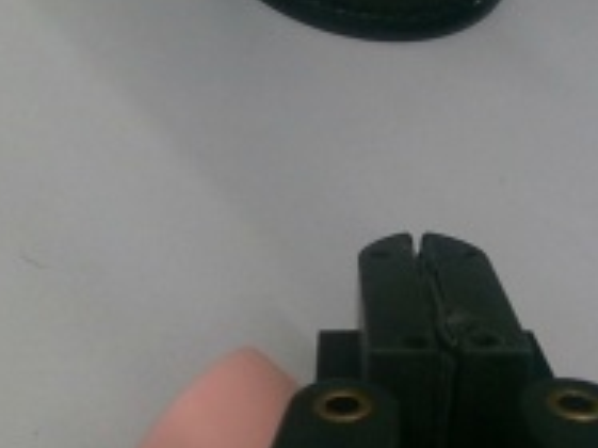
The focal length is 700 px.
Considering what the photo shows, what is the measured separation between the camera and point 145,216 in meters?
0.137

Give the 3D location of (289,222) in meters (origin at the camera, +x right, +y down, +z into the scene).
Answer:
(-0.002, 0.000, 0.139)

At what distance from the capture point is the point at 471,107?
0.537 feet

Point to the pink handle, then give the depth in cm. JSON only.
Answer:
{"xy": [215, 430], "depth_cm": 8.9}

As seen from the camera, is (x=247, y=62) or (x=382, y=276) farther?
(x=247, y=62)

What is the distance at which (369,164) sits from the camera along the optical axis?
0.150 m

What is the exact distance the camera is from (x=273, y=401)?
9.2 centimetres

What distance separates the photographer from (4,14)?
16.3 cm

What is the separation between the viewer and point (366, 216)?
0.142m

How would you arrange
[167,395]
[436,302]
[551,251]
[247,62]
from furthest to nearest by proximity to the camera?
[247,62] → [551,251] → [167,395] → [436,302]

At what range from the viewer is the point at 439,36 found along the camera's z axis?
0.175m

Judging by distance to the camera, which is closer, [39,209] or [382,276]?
[382,276]

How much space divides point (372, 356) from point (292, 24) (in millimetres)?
118

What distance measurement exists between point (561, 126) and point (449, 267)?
0.091m

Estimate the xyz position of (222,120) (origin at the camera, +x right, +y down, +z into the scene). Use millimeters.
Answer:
(-16, -22, 152)

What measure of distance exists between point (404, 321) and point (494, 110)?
3.94 inches

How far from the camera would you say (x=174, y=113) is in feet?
0.499

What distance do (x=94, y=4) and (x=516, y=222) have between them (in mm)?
109
